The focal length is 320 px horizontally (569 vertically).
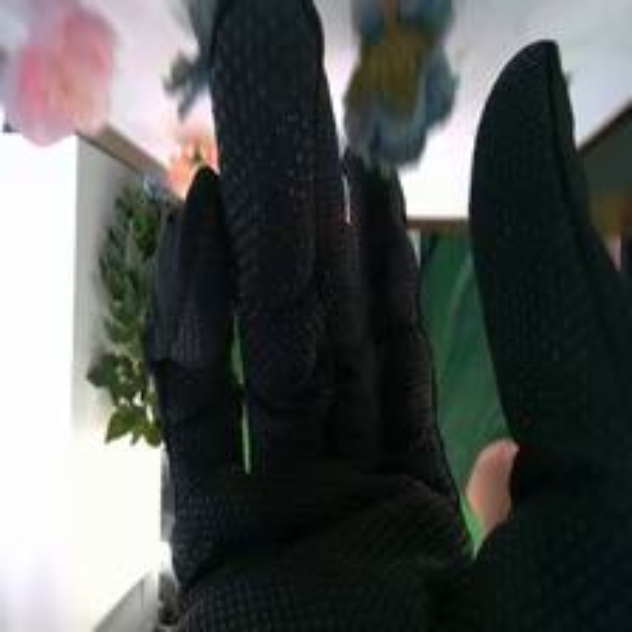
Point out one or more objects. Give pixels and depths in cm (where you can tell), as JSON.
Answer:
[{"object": "leafy stem", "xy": [128, 314], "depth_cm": 268.2}, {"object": "orange flower", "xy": [193, 153]}]

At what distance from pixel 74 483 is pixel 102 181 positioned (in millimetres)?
1413

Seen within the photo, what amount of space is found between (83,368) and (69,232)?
614mm

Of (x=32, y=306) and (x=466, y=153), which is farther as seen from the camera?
(x=32, y=306)

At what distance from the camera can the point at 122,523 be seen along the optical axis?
3.093 meters

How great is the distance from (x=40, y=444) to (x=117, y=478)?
660mm

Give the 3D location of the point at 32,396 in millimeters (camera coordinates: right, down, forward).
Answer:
(-2239, 363, 2467)

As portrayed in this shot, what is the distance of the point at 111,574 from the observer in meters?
2.955

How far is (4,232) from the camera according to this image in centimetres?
249.6

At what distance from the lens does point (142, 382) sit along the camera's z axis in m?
2.779

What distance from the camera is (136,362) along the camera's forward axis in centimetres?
273.2

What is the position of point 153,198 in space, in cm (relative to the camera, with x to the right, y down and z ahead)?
(-141.7, -55.4, 271.7)

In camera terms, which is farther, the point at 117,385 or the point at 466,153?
the point at 117,385

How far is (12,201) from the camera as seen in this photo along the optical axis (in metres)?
2.500

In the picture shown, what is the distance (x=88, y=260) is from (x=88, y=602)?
1.637 m

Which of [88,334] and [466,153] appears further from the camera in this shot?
[88,334]

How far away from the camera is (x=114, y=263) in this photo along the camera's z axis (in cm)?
269.1

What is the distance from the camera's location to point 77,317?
249.6 cm
